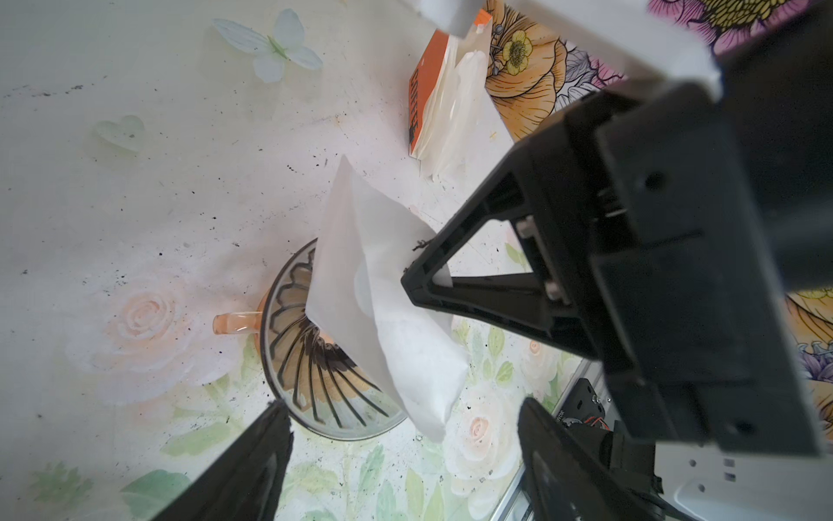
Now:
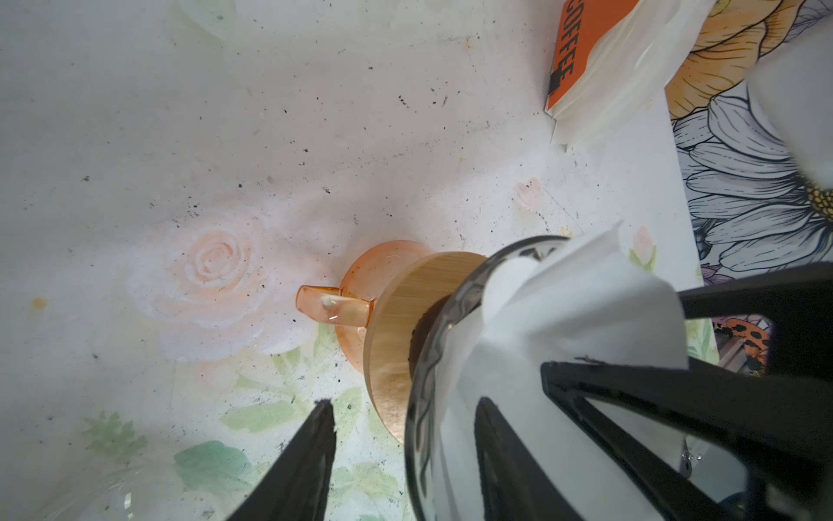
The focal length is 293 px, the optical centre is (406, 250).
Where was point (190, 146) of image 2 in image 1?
[115, 231]
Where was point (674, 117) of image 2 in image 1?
[519, 139]
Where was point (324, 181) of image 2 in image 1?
[232, 238]
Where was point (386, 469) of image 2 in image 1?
[323, 465]
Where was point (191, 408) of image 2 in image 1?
[133, 445]
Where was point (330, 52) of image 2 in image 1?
[225, 145]
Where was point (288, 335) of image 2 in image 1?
[217, 365]
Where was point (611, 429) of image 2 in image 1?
moved
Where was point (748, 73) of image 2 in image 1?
[554, 104]
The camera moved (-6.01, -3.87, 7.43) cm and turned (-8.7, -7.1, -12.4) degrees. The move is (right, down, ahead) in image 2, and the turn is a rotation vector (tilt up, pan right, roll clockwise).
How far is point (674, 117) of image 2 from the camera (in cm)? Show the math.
Match in image 1: (519, 139)
Lens distortion: small, but non-square pixels can throw off triangulation
Depth by eye ≈ 46.2 cm
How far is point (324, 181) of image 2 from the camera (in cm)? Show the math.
Match in image 1: (232, 238)
Lens distortion: small
Without the rotation = (232, 238) rotated by (8.7, 7.1, 12.4) degrees = (285, 163)
Disparity in x = 285 − 324 = -39 px
Pixels from centre = 285 − 406 = -121 px
Depth = (focal length × move right − pixels from centre × move ahead) / disparity = (293 × (-6.01) − (-121) × 7.43) / (-39) = (-1760.93 − (-899.03)) / (-39) = -861.9 / (-39) = 22.1 cm
